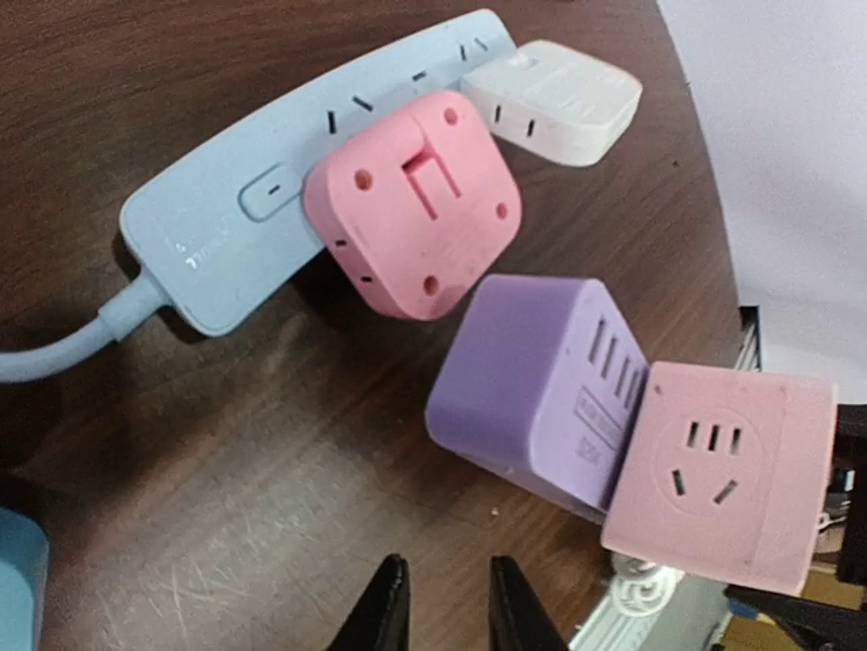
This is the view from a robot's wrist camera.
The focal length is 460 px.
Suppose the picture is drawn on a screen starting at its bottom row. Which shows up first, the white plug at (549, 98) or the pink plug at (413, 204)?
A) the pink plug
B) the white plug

A

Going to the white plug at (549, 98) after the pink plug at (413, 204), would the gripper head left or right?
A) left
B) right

B

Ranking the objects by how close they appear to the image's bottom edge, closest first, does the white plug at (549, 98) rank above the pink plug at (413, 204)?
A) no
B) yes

A

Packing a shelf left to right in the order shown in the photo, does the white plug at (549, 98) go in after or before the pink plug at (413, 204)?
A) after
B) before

A

